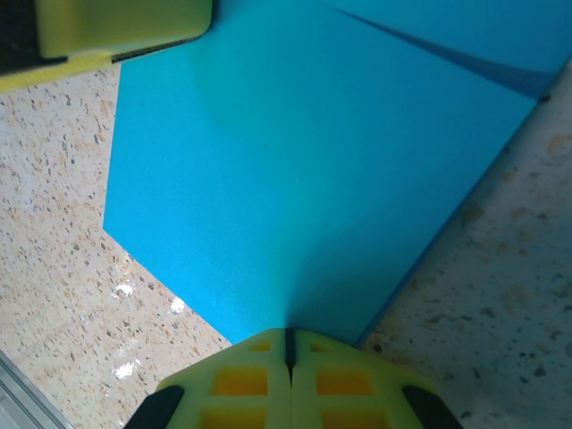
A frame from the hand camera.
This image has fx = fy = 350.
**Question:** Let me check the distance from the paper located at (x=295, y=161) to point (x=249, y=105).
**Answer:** 17mm

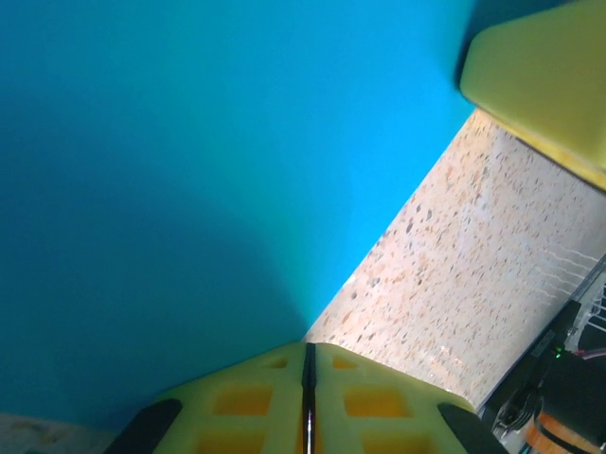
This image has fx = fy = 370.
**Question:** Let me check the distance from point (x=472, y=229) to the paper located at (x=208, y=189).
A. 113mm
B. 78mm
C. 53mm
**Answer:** A.

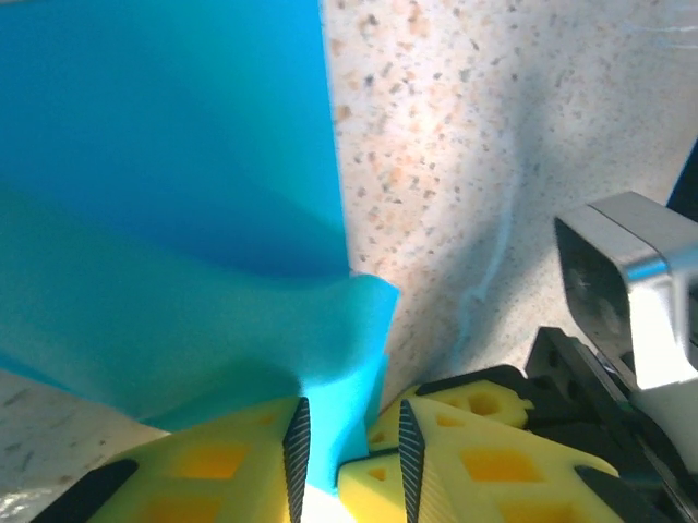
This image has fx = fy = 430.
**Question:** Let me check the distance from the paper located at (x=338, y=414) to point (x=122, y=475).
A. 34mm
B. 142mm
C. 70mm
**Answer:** C.

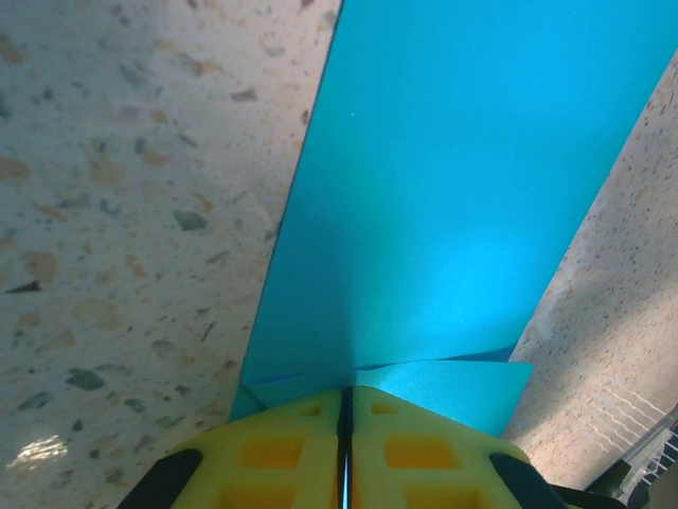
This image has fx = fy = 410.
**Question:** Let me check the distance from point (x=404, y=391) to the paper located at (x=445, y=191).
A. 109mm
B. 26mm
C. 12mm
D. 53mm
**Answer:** D.

